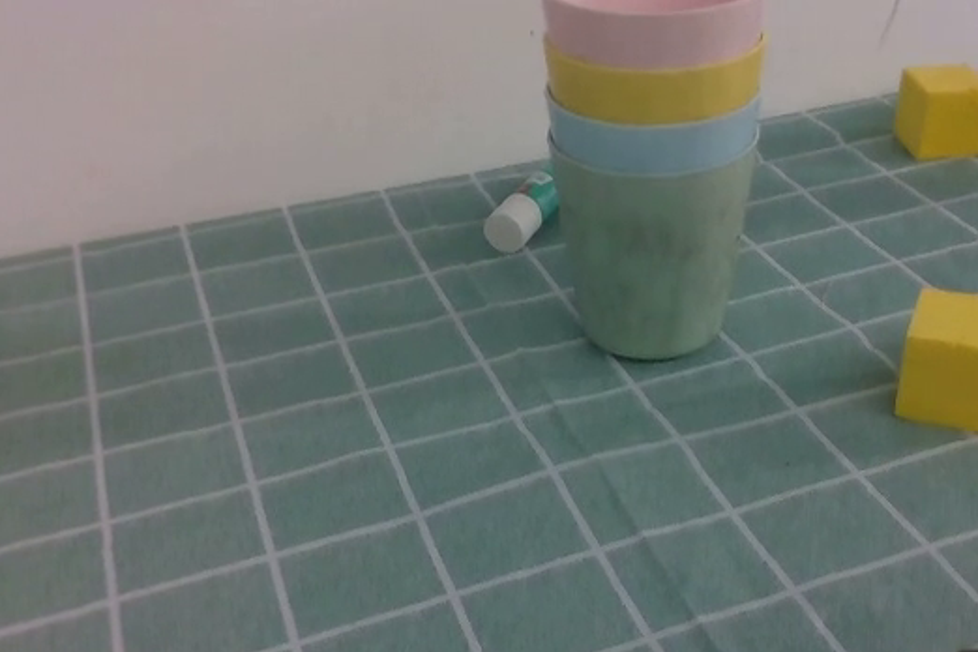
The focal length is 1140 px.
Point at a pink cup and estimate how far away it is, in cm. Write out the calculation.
Pixel: (643, 27)
Opposite edges: (548, 26), (761, 26)
Apparent size = 761 - 548 = 213 px
True size ≈ 7.0 cm
Depth = focal length × true size / apparent size = 1140 × 7.0 / 213 = 37.5 cm
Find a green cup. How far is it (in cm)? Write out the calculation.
Pixel: (652, 242)
Opposite edges: (569, 250), (738, 248)
Apparent size = √((738 - 569)² + (250 - 248)²) = 169 px
True size ≈ 6.4 cm
Depth = focal length × true size / apparent size = 1140 × 6.4 / 169 = 43.2 cm
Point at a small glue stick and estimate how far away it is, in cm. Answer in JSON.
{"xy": [531, 205], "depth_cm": 53.8}
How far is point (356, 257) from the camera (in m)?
0.54
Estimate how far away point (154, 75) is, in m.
0.52
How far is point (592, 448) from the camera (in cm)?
41.0
